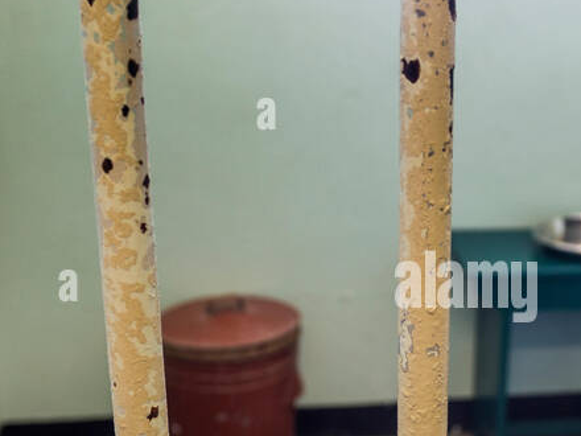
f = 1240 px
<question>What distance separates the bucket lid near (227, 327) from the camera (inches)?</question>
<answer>approx. 85.5 inches</answer>
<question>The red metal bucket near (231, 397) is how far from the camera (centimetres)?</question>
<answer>approx. 213.4 centimetres</answer>
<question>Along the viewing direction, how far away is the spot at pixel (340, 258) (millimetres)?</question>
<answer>approx. 2352 millimetres</answer>
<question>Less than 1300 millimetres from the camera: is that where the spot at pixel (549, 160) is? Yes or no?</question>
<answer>no</answer>
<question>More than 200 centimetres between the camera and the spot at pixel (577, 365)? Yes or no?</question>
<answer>yes</answer>
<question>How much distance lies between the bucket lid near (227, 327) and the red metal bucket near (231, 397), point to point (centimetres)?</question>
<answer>approx. 12.8 centimetres</answer>
